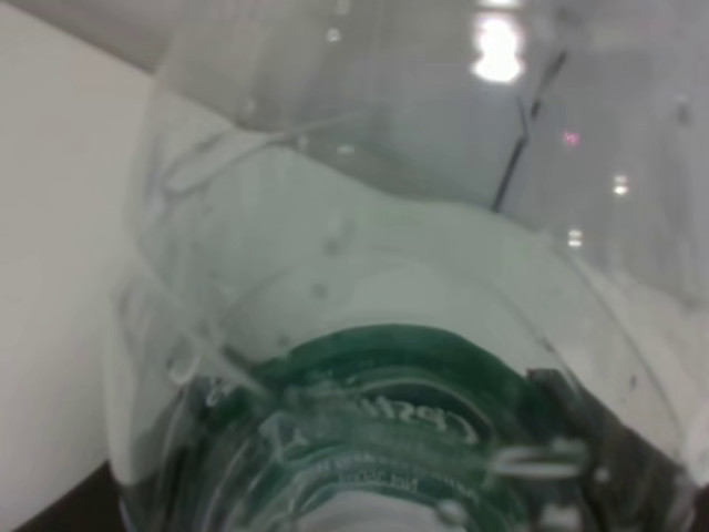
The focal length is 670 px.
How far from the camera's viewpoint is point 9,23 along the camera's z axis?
39.3 cm

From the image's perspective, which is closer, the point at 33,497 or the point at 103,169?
the point at 33,497

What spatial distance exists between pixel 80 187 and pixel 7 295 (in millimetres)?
68

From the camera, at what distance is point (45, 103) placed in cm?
34.3

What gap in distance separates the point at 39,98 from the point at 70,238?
0.363 ft

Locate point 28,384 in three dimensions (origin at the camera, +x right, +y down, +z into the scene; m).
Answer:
(-0.108, 0.039, 0.224)

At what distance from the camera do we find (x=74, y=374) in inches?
9.02

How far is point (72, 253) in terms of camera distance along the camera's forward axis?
270 millimetres

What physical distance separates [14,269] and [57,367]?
0.174 ft

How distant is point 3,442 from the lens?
0.684 feet

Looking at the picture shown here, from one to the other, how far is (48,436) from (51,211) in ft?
0.366

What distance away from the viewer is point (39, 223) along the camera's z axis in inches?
11.07

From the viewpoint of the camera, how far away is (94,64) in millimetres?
377

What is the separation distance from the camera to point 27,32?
38.9 centimetres

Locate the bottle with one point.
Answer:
(377, 366)

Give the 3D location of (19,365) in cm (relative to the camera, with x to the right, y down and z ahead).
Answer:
(-11.3, 3.3, 22.9)

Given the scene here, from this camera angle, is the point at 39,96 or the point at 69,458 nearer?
the point at 69,458
